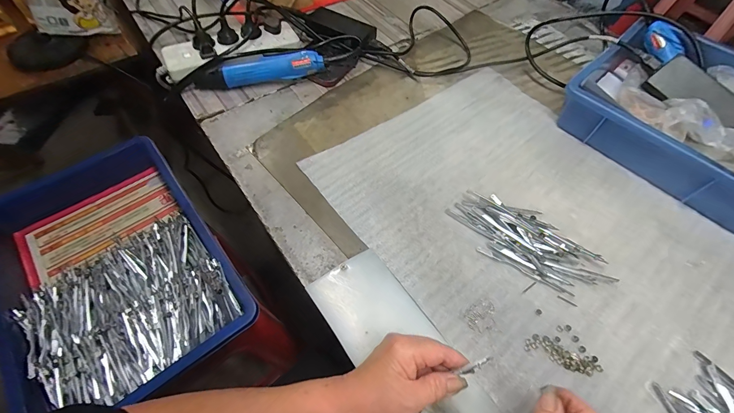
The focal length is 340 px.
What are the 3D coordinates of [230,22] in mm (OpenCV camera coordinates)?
(-245, -331, 601)

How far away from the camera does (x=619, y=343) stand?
1.228 ft

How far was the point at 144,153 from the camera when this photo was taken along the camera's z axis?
1.944ft

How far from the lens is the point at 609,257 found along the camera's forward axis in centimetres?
42.9

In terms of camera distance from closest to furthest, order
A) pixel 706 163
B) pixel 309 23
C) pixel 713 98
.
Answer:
pixel 706 163 → pixel 713 98 → pixel 309 23

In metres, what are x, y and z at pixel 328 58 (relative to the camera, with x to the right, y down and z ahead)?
(-0.064, -0.243, 0.552)

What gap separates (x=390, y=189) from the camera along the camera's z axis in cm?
47.0

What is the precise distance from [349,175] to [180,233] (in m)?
0.284

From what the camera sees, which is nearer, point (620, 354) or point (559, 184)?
point (620, 354)

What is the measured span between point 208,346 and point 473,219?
0.387 m

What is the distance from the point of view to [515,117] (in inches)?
21.60

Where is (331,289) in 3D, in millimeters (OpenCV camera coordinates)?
(-40, 96, 386)

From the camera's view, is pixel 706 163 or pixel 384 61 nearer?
pixel 706 163

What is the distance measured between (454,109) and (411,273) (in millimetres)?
297

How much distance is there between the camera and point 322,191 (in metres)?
0.458

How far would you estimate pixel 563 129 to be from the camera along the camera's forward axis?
53.1 centimetres

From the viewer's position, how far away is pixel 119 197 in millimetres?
617

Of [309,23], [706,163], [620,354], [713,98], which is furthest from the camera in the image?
[309,23]

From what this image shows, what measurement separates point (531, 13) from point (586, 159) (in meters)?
0.378

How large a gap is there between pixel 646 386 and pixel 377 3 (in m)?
0.755

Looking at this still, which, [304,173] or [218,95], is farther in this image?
[218,95]

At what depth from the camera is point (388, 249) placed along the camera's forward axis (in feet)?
1.386

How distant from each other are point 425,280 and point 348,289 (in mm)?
93
